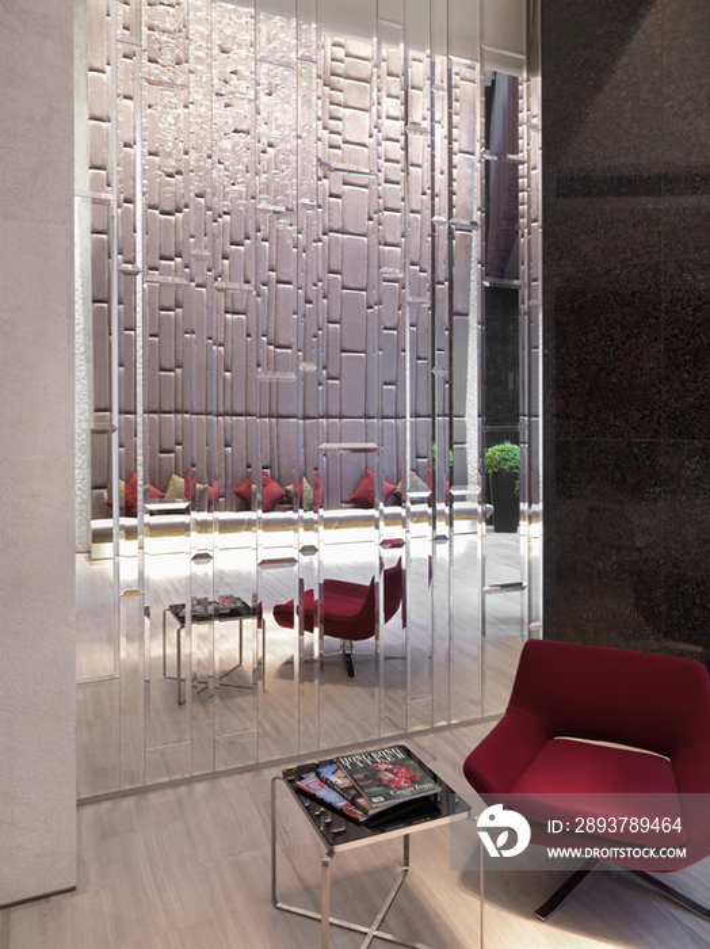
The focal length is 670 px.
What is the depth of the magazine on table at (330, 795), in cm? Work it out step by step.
Edge pixels: (300, 778), (366, 818)
Physical size: about 22.2 cm
Size in the image = sqrt((366 - 300)^2 + (818 - 778)^2) = 77 px
Distance from the camera = focal length * physical size / size in the image = 670 * 22.2 / 77 = 193.2 cm
